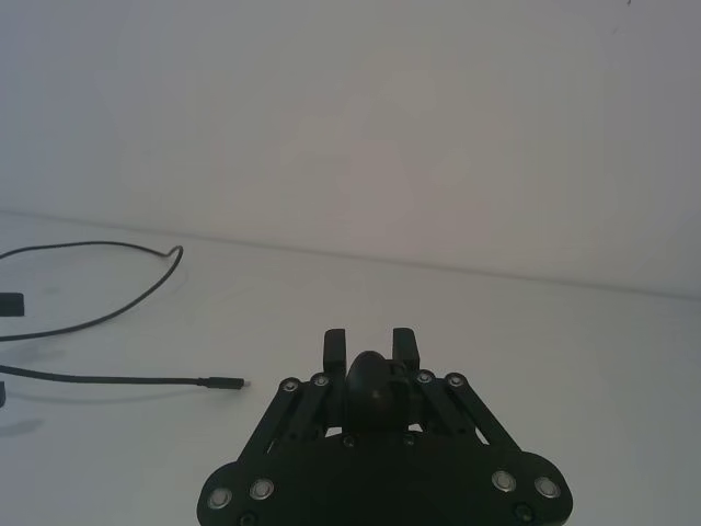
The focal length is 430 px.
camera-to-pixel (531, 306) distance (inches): 19.8
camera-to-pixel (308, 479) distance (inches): 4.0
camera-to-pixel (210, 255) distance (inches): 25.0
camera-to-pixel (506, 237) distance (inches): 22.9
